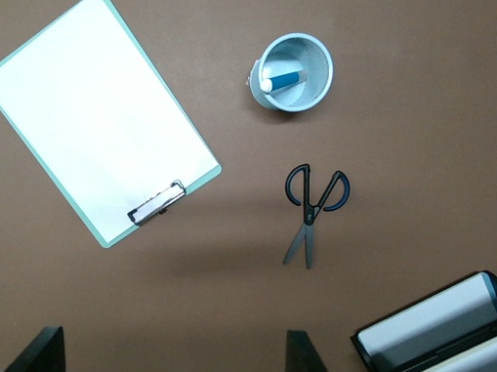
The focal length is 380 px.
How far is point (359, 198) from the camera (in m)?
0.577
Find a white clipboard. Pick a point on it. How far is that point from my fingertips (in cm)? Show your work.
Where the fingertips would meet: at (178, 339), depth ≈ 16.4 cm
White clipboard: at (80, 92), depth ≈ 54.6 cm
Ahead = object depth − fingertip depth = 54.6 − 16.4 = 38.2 cm
Right of the fingertips ≈ -16.7 cm
Down from the fingertips ≈ -21.9 cm
Distance = √(ahead² + right² + down²) = √(38.2² + (-16.7)² + (-21.9)²) = 47.1 cm
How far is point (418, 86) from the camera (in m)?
0.547
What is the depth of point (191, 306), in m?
0.607
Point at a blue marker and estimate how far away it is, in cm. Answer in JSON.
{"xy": [284, 80], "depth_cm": 49.7}
